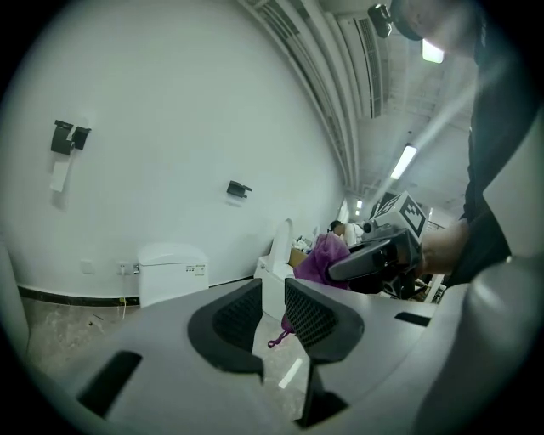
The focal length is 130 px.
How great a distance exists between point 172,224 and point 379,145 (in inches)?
125.47

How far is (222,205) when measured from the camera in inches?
37.91

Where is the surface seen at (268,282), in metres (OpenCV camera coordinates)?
(-0.028, 0.623, 1.143)

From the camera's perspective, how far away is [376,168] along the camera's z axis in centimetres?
244.0

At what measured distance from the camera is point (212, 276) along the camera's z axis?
109.2cm

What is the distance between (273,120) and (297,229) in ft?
5.251

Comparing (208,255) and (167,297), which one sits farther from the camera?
(208,255)

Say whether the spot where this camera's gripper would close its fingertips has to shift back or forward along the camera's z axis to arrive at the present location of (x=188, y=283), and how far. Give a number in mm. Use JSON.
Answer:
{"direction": "forward", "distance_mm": 484}

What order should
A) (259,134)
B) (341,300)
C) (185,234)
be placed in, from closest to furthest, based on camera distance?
(341,300) < (185,234) < (259,134)

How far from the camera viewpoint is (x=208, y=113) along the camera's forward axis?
2.125 ft

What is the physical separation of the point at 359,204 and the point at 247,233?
5.043 m

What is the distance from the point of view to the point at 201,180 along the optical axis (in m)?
0.787

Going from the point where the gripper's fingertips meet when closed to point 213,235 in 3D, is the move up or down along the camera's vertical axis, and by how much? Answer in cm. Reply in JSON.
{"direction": "down", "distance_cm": 9.7}

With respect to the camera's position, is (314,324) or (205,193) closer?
(314,324)

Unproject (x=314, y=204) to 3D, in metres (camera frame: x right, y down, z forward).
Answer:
(0.817, -0.243, 2.318)

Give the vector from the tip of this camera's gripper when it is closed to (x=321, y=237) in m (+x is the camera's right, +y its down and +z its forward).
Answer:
(0.065, -0.024, 0.066)

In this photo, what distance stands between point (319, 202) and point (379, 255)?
2492 mm

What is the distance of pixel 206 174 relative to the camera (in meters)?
0.800

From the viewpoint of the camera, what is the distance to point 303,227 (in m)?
2.239

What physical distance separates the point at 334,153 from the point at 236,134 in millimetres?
2281

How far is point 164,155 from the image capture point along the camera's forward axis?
56.3cm

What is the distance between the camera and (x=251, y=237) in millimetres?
1325

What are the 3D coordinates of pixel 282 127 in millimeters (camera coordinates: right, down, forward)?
(117, -917, 1153)

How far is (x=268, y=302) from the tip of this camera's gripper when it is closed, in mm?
1287

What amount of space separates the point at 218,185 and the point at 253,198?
37.2 cm

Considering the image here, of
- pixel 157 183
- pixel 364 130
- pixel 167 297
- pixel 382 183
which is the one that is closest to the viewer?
pixel 167 297
